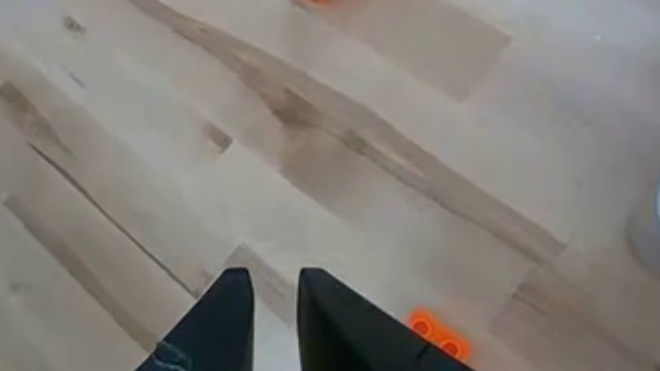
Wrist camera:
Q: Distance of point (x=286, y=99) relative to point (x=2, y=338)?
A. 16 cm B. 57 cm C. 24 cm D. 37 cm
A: C
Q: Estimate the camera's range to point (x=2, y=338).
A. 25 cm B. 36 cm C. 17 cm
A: B
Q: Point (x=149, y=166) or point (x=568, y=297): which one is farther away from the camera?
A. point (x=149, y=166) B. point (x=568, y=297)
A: A
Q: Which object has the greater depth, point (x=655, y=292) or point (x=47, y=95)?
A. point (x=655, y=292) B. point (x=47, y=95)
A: B
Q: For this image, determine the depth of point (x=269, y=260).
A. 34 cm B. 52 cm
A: A
